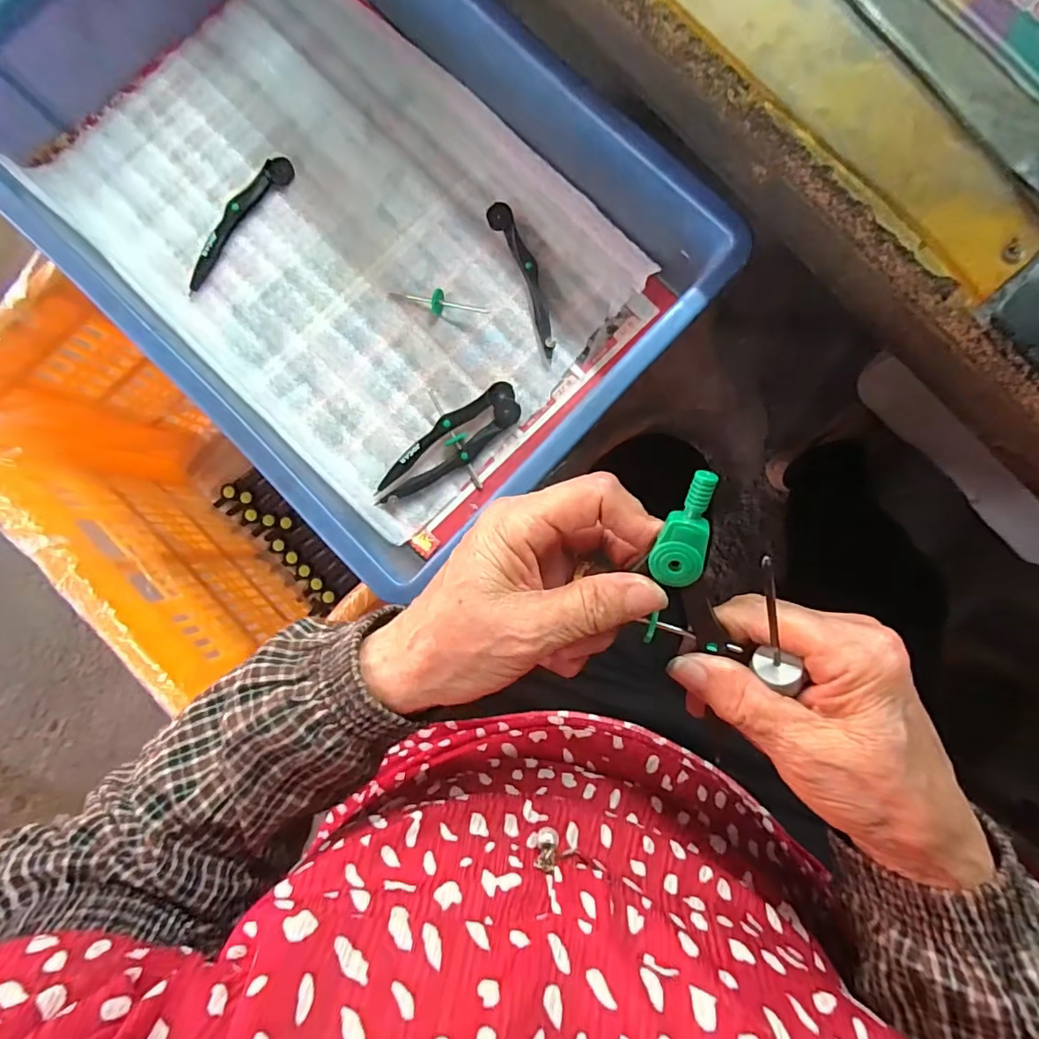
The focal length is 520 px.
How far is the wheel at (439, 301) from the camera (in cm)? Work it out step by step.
Edge pixels: (388, 294), (490, 310)
Real size ≈ 7.1 cm
Size in pixels = √((490 − 388)² + (310 − 294)²) = 103 px
Depth = focal length × real size ÷ size in pixels = 520 × 7.1 ÷ 103 = 35.8 cm
